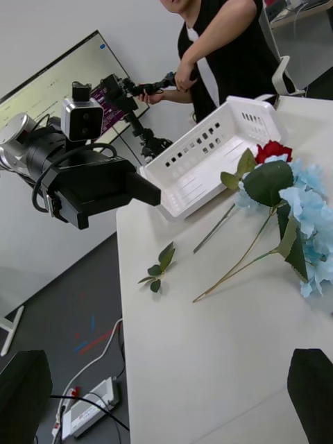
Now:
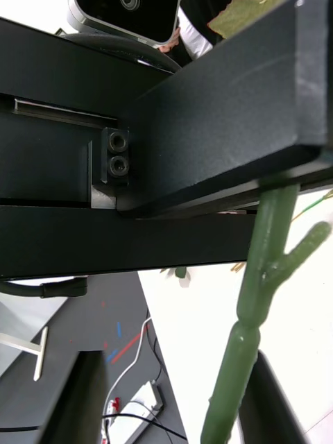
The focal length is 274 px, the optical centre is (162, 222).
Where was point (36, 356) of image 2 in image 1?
[7, 332]
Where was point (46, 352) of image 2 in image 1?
[18, 330]
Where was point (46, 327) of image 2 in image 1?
[22, 306]
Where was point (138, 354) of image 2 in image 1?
[106, 350]
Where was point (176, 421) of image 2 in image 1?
[128, 418]
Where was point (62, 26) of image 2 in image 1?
[99, 28]
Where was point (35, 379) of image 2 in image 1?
[1, 355]
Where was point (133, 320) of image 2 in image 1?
[108, 316]
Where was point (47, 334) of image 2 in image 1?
[22, 313]
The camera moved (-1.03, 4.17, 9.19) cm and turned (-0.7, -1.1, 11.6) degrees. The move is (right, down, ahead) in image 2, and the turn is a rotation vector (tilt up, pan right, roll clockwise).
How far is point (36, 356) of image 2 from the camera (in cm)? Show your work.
Same point in image 1: (7, 332)
Lens distortion: small
With the camera's turn undone = (7, 332) rotated by (0.7, 1.1, -11.6) degrees = (39, 355)
Shift in x = 39 − 36 = 3 px, too small to triangulate
Depth ≈ 282.9 cm
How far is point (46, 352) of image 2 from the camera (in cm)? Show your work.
Same point in image 1: (18, 330)
Lens distortion: small
With the camera's turn undone = (18, 330) rotated by (0.7, 1.1, -11.6) degrees = (49, 351)
Shift in x = 49 − 46 = 3 px, too small to triangulate
Depth ≈ 270.4 cm
